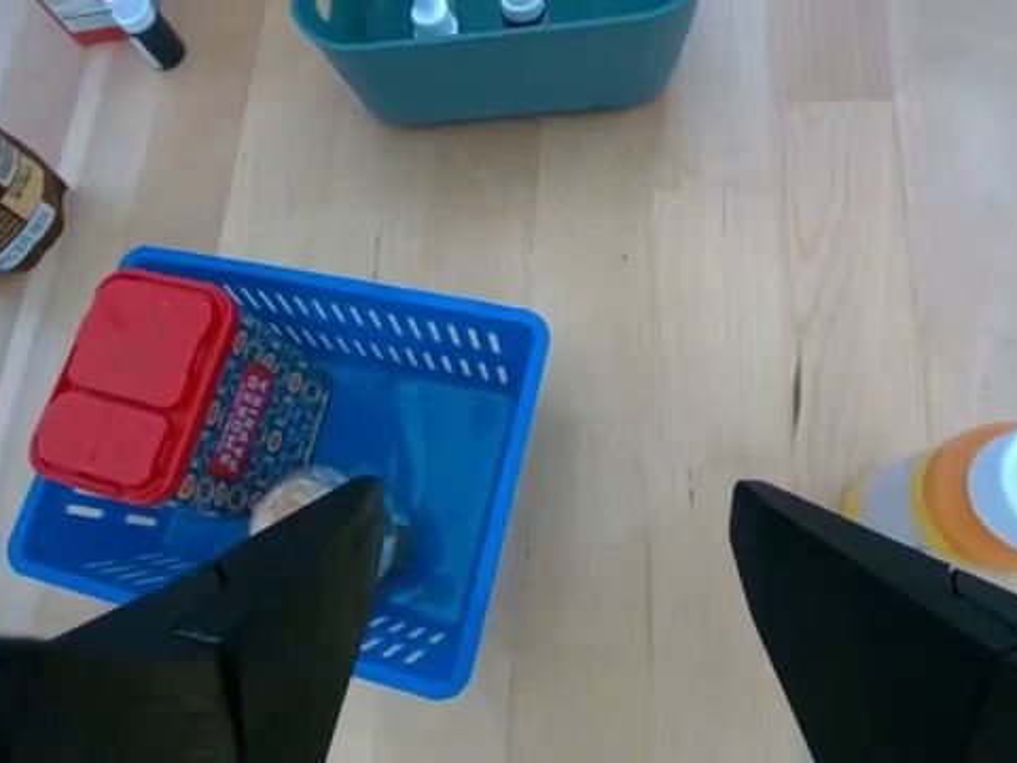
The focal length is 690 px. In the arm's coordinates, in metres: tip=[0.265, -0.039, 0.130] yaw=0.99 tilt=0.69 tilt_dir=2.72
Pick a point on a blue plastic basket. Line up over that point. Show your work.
Blue plastic basket: at (431, 357)
Where the gripper would land: (575, 572)
Error right in the picture ≈ -0.048 m
Error up in the picture ≈ 0.075 m
Picture right, in the arm's axes = (cos(yaw), sin(yaw)) = (cos(0.99), sin(0.99)) = (0.549, 0.836)
Picture up, in the arm's axes = (-sin(yaw), cos(yaw)) = (-0.836, 0.549)
Move = error right × picture right + error up × picture up = -0.048 × (0.549, 0.836) + 0.075 × (-0.836, 0.549) = (-0.089, 0.001) m
Goal = tip + move = (0.265, -0.039) + (-0.089, 0.001) = (0.176, -0.038) m
Distance to move = √((-0.089)² + 0.001²) = 0.089 m
Lined up already (within 0.02 m)? 0.089 ≥ 0.02, so no
